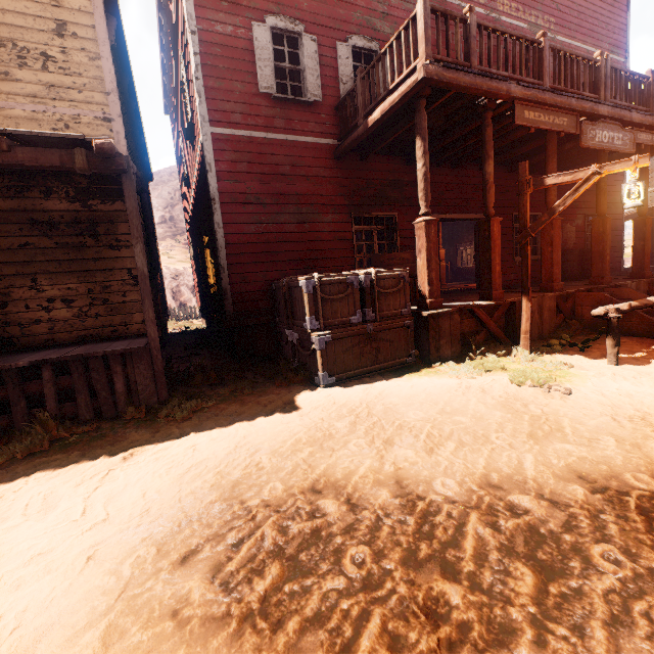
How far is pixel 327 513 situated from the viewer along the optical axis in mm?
2398

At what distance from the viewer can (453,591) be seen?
5.57 feet

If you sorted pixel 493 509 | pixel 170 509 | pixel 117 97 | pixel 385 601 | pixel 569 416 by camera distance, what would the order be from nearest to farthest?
1. pixel 385 601
2. pixel 493 509
3. pixel 170 509
4. pixel 569 416
5. pixel 117 97

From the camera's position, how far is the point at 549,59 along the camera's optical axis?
20.7 feet

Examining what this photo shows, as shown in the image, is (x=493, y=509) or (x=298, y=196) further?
(x=298, y=196)

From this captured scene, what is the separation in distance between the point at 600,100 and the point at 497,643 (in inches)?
372

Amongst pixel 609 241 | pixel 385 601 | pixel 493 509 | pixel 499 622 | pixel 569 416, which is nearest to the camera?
pixel 499 622

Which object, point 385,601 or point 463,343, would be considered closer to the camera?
point 385,601

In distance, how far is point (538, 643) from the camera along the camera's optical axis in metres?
1.46

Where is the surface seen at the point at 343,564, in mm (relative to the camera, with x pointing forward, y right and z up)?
(1949, 101, -1416)

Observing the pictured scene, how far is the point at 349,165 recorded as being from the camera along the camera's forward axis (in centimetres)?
815

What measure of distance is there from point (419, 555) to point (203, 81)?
850 cm

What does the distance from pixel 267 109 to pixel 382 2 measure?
4357 millimetres

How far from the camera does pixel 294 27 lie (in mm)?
7270

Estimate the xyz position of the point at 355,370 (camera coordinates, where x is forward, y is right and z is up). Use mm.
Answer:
(5547, 477, -737)

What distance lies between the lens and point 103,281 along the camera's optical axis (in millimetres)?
6145

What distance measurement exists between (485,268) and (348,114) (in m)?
4.56

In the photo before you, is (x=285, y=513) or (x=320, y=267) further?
(x=320, y=267)

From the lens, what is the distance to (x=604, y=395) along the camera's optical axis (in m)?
3.99

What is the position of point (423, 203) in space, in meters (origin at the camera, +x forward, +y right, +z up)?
(5.90, 1.74, 2.22)

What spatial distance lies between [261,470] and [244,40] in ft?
27.7

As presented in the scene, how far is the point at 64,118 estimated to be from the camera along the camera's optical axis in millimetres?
5711

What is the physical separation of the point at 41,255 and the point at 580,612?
793 cm
